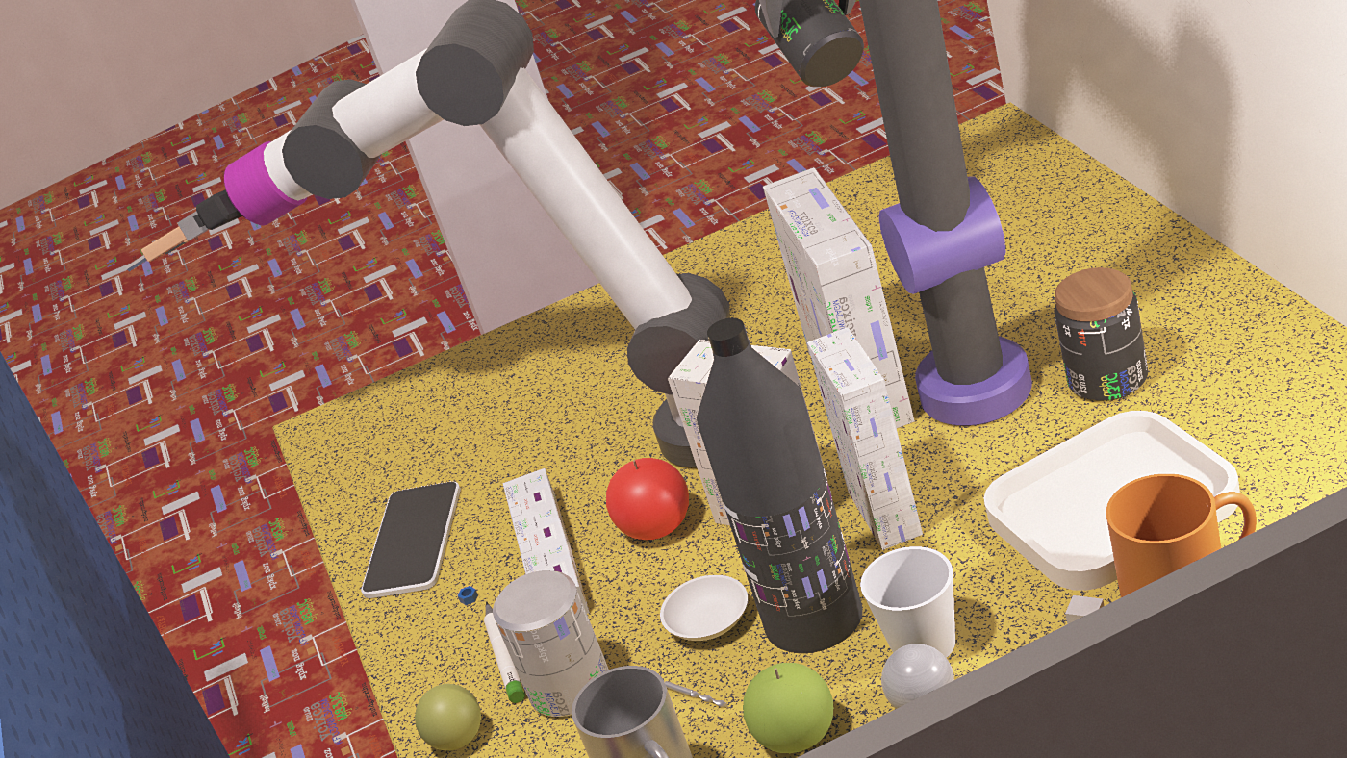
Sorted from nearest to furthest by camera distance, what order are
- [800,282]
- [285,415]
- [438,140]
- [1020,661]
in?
[1020,661] → [800,282] → [438,140] → [285,415]

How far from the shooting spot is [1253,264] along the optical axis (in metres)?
1.911

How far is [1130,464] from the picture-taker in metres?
1.710

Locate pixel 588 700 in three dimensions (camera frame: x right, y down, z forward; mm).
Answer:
(-67, 255, 1508)

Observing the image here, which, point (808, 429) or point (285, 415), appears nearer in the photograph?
point (808, 429)

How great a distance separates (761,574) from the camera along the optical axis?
1.588 metres

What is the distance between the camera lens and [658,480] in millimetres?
1770

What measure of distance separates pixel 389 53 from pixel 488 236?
0.362 m

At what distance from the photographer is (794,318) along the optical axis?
2.053m

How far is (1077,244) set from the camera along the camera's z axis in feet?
6.639

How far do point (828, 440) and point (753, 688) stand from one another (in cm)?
39.9

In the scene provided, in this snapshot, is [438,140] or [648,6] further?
[648,6]

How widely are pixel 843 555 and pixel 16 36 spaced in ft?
11.064

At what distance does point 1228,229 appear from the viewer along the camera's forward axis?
192.9 cm

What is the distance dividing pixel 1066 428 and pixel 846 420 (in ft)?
0.859

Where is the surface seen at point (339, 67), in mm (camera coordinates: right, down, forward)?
(-820, -763, 4675)

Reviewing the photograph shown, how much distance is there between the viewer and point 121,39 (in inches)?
177.71
